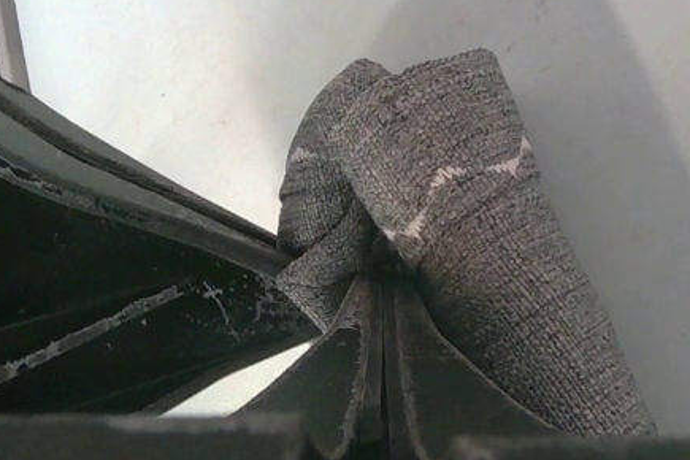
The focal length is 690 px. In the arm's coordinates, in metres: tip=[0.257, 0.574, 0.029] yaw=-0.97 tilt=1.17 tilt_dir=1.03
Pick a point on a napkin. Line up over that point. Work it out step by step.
Napkin: pixel (443, 192)
Spot straight below the gripper: (383, 285)
Offset right in the picture ≈ 0.035 m
Offset up in the picture ≈ 0.015 m
Picture right, in the arm's axes = (cos(yaw), sin(yaw)) = (cos(-0.97), sin(-0.97)) = (0.565, -0.825)
Picture up, in the arm's axes = (-sin(yaw), cos(yaw)) = (0.825, 0.565)
Move = offset right × picture right + offset up × picture up = 0.035 × (0.565, -0.825) + 0.015 × (0.825, 0.565) = (0.032, -0.020) m
Target = tip + move = (0.257, 0.574) + (0.032, -0.020) = (0.289, 0.554) m
Distance to move = √(0.032² + (-0.020)²) = 0.038 m
Lined up to begin with (within 0.02 m)? 0.038 ≥ 0.02, so no
